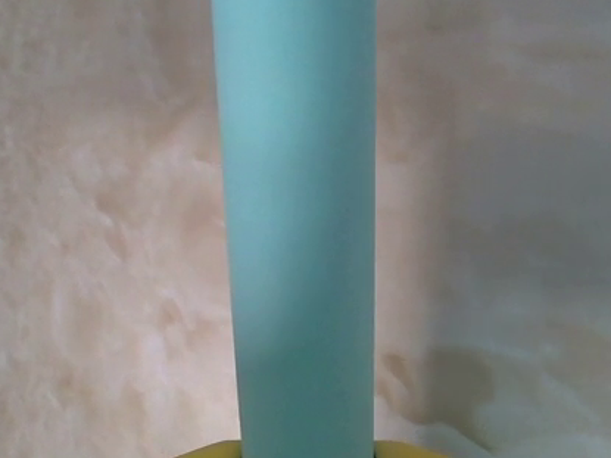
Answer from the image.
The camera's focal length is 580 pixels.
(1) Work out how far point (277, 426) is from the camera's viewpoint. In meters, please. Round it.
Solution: 0.07 meters
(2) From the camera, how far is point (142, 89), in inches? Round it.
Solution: 12 inches
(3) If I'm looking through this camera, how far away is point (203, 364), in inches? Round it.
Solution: 10 inches
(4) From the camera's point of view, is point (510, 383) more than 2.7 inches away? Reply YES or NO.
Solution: YES
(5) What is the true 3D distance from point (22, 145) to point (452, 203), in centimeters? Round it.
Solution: 36 centimeters
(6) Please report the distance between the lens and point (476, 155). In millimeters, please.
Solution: 179 millimeters
